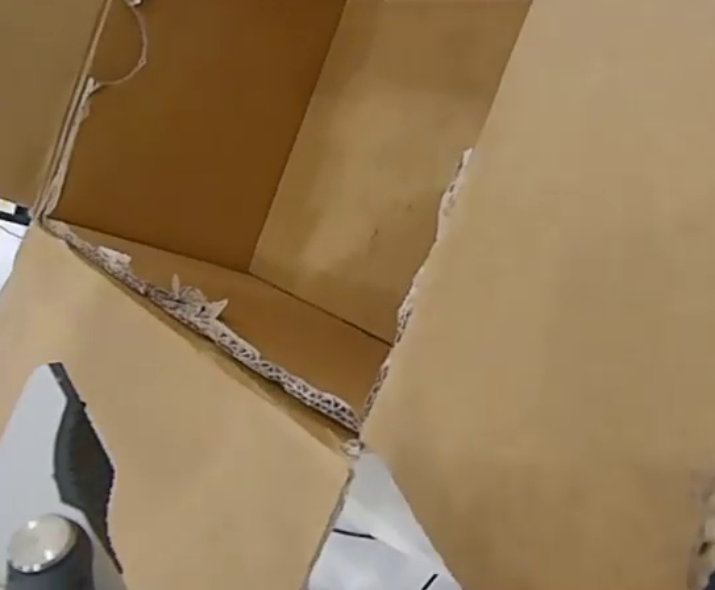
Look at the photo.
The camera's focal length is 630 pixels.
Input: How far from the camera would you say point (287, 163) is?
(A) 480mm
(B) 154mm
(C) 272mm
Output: A
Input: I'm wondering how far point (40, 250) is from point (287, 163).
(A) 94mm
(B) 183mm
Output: B
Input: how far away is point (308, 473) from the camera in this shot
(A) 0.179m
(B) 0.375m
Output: A
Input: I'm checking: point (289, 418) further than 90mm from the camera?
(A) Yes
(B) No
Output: A
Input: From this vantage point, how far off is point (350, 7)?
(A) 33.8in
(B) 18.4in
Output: B
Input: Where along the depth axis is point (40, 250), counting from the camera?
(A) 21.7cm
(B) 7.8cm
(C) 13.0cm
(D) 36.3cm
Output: D
